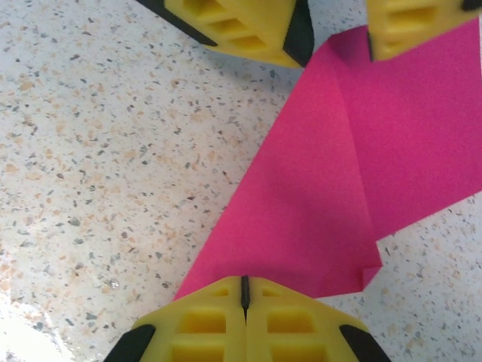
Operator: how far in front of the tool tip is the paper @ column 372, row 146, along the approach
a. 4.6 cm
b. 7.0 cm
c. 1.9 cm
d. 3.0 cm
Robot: b
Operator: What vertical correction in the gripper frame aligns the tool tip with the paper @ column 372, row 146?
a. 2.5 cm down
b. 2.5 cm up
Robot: b
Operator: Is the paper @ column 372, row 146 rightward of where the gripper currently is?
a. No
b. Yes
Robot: b
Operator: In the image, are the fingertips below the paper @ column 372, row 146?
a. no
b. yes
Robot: b
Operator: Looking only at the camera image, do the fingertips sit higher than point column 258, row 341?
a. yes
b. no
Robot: a
